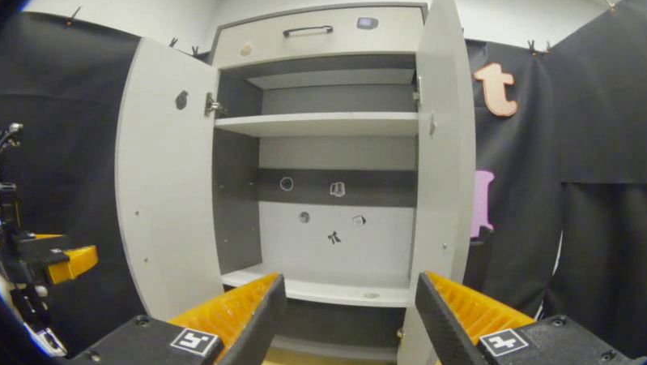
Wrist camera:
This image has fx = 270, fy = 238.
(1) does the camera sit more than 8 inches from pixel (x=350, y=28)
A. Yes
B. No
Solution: A.
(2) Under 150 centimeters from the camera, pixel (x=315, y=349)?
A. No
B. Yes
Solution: B.
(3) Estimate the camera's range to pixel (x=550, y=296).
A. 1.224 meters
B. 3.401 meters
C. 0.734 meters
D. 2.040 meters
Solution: C.
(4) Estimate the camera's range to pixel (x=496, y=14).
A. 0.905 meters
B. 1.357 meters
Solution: A.
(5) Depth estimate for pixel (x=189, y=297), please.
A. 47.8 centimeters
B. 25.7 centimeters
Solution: A.
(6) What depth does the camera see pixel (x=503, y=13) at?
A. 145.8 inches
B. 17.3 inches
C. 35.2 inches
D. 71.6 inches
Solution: C.
